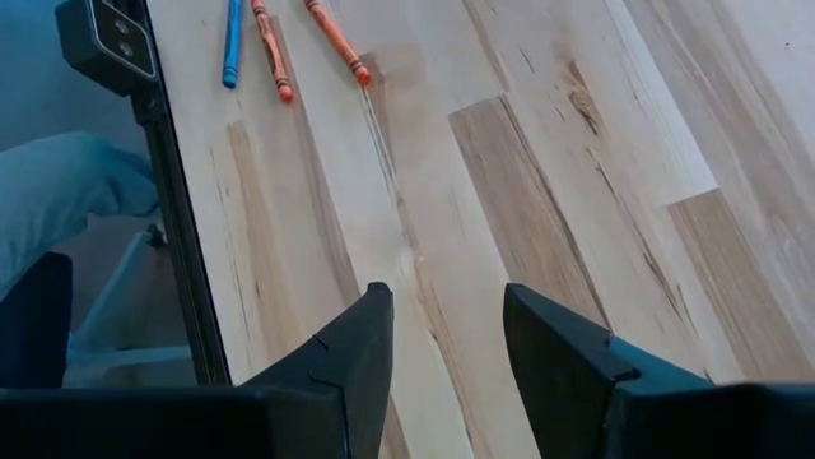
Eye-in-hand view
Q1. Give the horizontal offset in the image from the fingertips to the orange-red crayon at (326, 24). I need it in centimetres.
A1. Left by 7.3 cm.

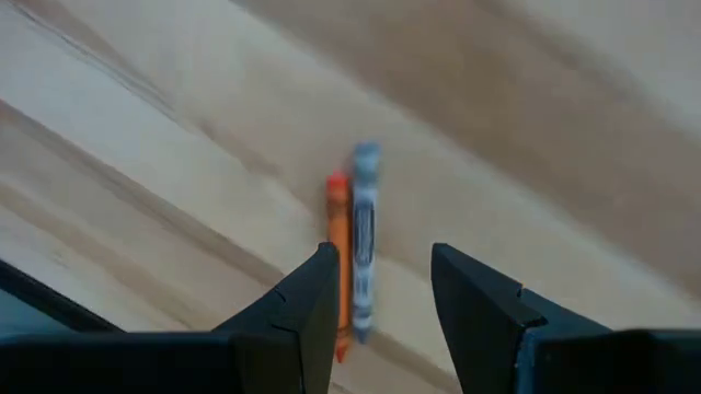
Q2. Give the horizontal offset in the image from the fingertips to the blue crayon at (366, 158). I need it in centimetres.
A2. Left by 0.7 cm.

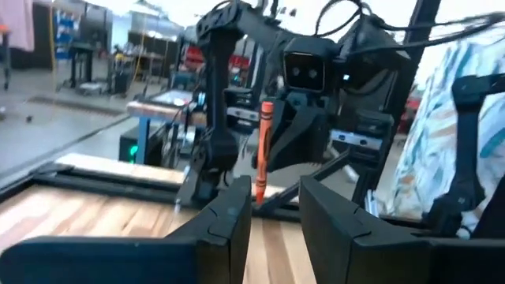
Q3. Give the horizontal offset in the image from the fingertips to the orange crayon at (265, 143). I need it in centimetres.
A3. Left by 0.1 cm.

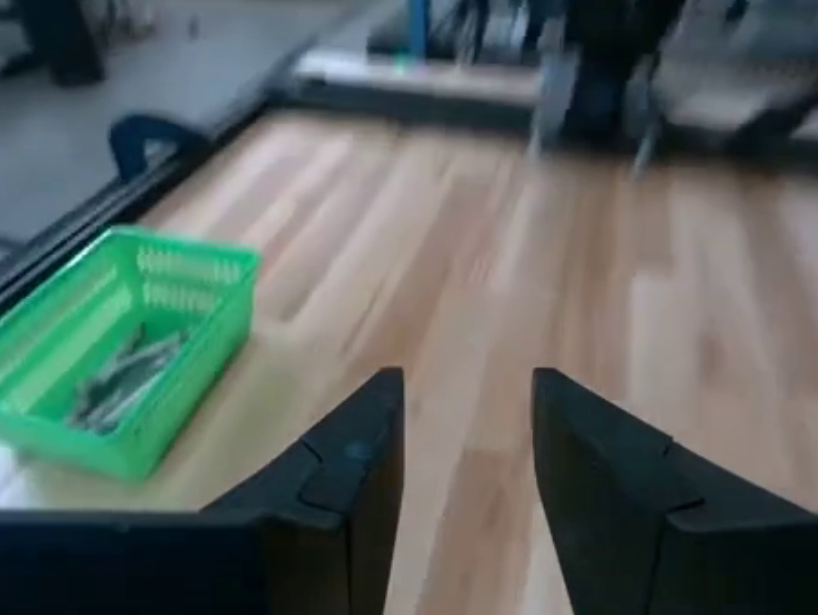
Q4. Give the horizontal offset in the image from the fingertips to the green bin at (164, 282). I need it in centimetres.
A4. Left by 18.4 cm.

